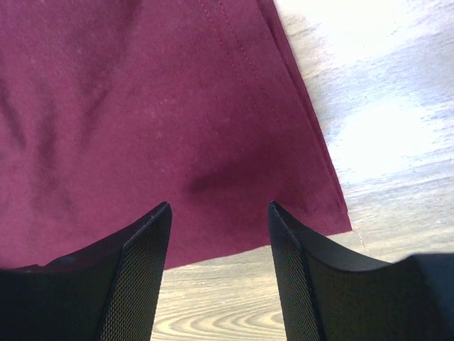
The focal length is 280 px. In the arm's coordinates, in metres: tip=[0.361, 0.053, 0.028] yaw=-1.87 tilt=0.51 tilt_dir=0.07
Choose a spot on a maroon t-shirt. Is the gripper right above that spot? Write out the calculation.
Maroon t-shirt: pixel (142, 106)
Spot straight below the gripper: (223, 196)
Gap right in the image ≈ -0.042 m
Gap up in the image ≈ 0.051 m
Image right, in the arm's axes = (cos(yaw), sin(yaw)) = (cos(-1.87), sin(-1.87)) = (-0.295, -0.956)
Image up, in the arm's axes = (-sin(yaw), cos(yaw)) = (0.956, -0.295)
Move = gap right × image right + gap up × image up = -0.042 × (-0.295, -0.956) + 0.051 × (0.956, -0.295) = (0.061, 0.025) m
Target = tip + move = (0.361, 0.053) + (0.061, 0.025) = (0.422, 0.078) m
Distance to move = √(0.061² + 0.025²) = 0.066 m
Lined up (within 0.02 m)? 0.066 ≥ 0.02, so no
